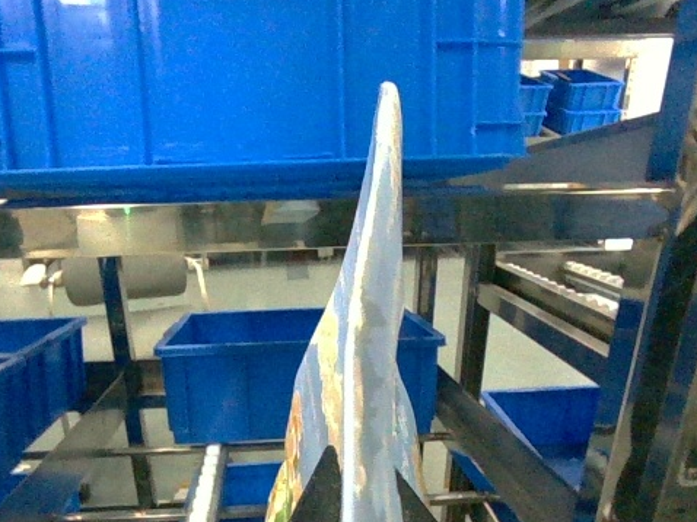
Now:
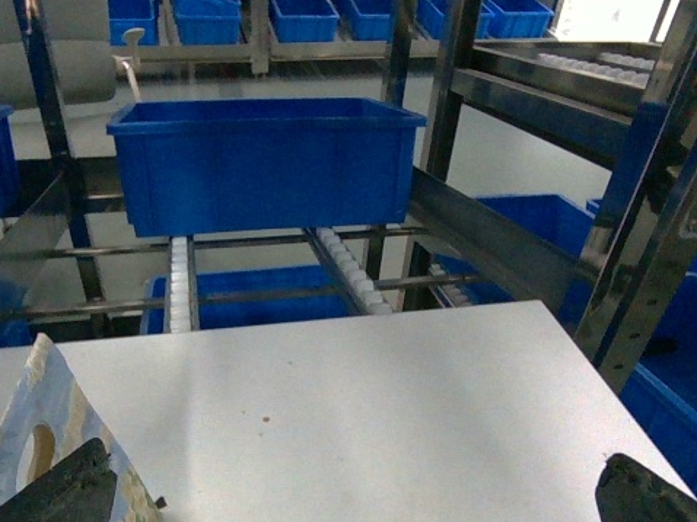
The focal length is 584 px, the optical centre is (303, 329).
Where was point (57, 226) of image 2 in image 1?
[113, 423]
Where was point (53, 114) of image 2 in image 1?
[119, 324]
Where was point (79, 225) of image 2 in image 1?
[134, 419]
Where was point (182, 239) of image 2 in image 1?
[216, 448]
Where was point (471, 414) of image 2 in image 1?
out of view
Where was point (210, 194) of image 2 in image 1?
[243, 407]
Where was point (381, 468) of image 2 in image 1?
out of view
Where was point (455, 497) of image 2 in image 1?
out of view
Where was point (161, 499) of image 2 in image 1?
out of view
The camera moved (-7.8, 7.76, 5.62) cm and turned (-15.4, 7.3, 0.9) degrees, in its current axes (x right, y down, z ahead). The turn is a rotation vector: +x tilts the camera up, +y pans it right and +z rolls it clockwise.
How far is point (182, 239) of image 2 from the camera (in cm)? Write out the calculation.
Same point in image 1: (216, 448)
Lens distortion: small
With the camera's turn undone = (216, 448) rotated by (15.4, -7.3, -0.9) degrees = (141, 292)
Parallax in y = 292 − 239 = 53 px
Pixels from centre = 292 − 329 = -37 px
Depth = (focal length × move down − pixels from centre × move ahead) ÷ parallax = (584 × 7.76 − (-37) × 5.62) ÷ 53 = (4531.84 − (-207.94)) ÷ 53 = 4739.78 ÷ 53 = 89.4 cm
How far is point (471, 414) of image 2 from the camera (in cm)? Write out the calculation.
Same point in image 1: out of view, so can't triangulate
Estimated depth ≈ 43.9 cm
